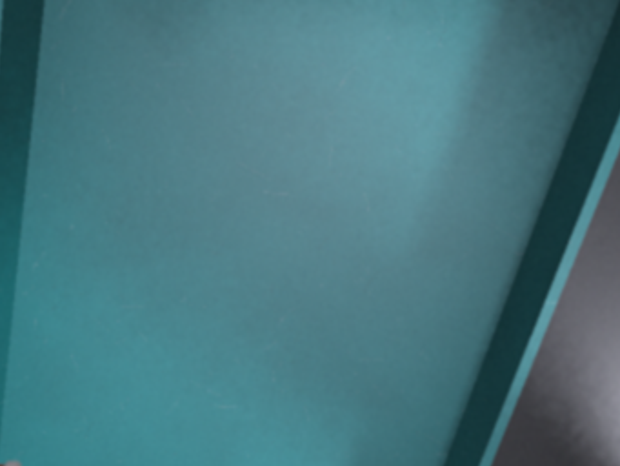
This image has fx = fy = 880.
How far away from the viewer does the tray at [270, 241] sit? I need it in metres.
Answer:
0.268
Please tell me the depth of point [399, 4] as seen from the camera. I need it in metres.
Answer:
0.240
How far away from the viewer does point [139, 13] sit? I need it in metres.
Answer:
0.244
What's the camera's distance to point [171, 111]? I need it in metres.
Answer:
0.254
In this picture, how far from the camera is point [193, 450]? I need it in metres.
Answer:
0.300
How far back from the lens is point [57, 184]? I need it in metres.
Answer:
0.264
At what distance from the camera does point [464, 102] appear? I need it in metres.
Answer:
0.250
